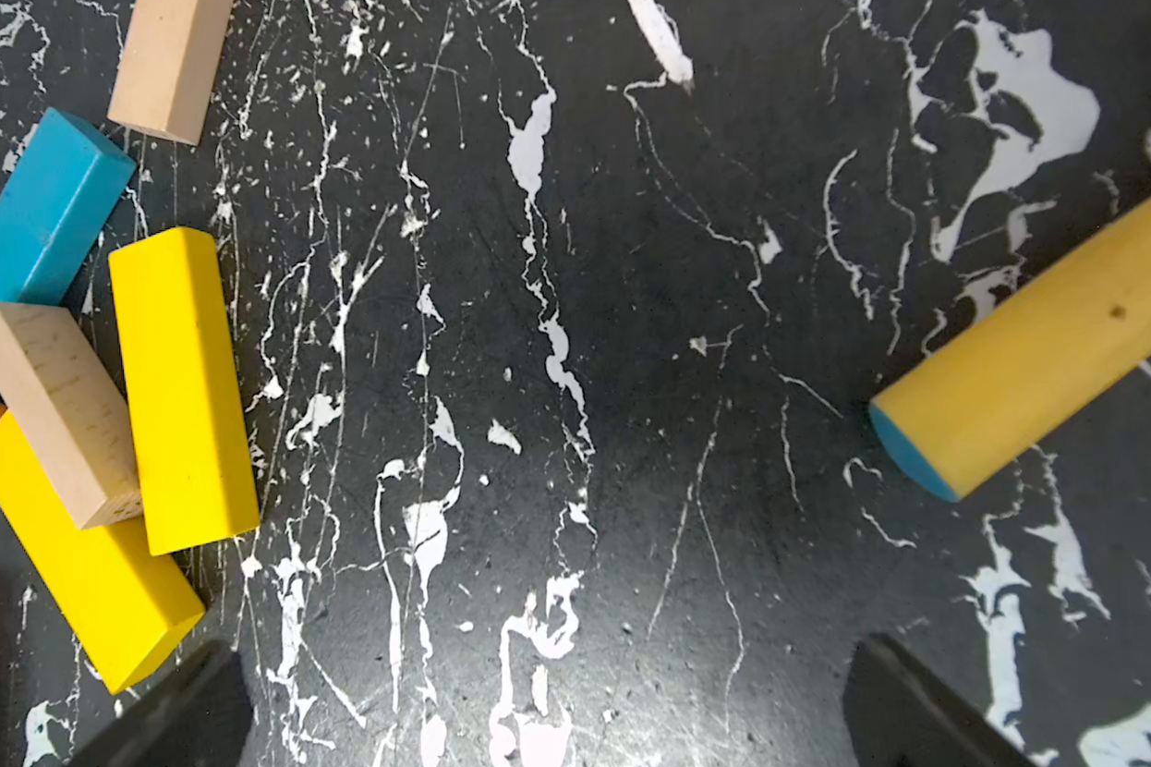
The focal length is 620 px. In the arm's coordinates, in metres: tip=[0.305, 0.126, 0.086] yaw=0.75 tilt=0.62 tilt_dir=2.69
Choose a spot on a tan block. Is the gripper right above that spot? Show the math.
Tan block: pixel (178, 26)
Spot straight below the gripper: (623, 547)
Gap right in the image ≈ -0.142 m
Gap up in the image ≈ 0.147 m
Image right, in the arm's axes = (cos(yaw), sin(yaw)) = (cos(0.75), sin(0.75)) = (0.732, 0.682)
Image up, in the arm's axes = (-sin(yaw), cos(yaw)) = (-0.682, 0.732)
Move = gap right × image right + gap up × image up = -0.142 × (0.732, 0.682) + 0.147 × (-0.682, 0.732) = (-0.204, 0.011) m
Target = tip + move = (0.305, 0.126) + (-0.204, 0.011) = (0.101, 0.137) m
Distance to move = √((-0.204)² + 0.011²) = 0.204 m
Lined up (within 0.02 m)? 0.204 ≥ 0.02, so no
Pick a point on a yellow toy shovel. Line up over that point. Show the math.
Yellow toy shovel: pixel (1096, 315)
Spot straight below the gripper: (623, 547)
Gap right in the image ≈ 0.096 m
Gap up in the image ≈ 0.054 m
Image right, in the arm's axes = (cos(yaw), sin(yaw)) = (cos(0.75), sin(0.75)) = (0.732, 0.682)
Image up, in the arm's axes = (-sin(yaw), cos(yaw)) = (-0.682, 0.732)
Move = gap right × image right + gap up × image up = 0.096 × (0.732, 0.682) + 0.054 × (-0.682, 0.732) = (0.033, 0.105) m
Target = tip + move = (0.305, 0.126) + (0.033, 0.105) = (0.338, 0.231) m
Distance to move = √(0.033² + 0.105²) = 0.110 m
Lined up to begin with (within 0.02 m)? 0.110 ≥ 0.02, so no
